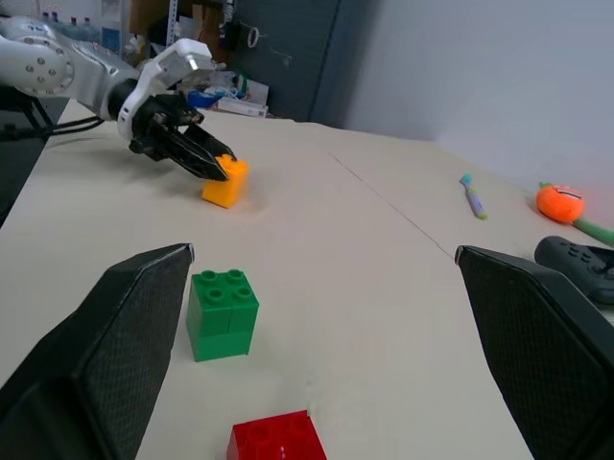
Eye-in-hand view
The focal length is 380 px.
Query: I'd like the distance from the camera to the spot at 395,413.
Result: roughly 21.5 centimetres
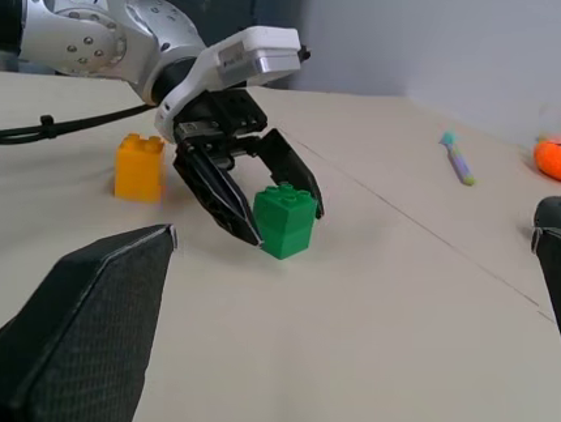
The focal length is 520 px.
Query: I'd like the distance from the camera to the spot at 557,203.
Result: roughly 46.5 centimetres
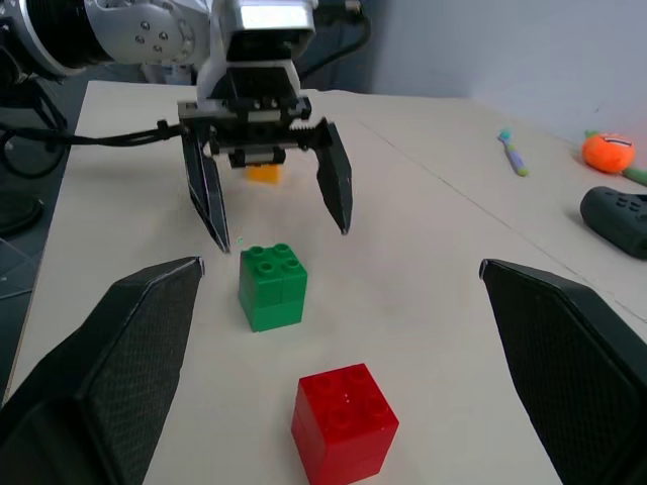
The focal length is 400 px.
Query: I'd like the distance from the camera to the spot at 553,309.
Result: roughly 7.2 centimetres
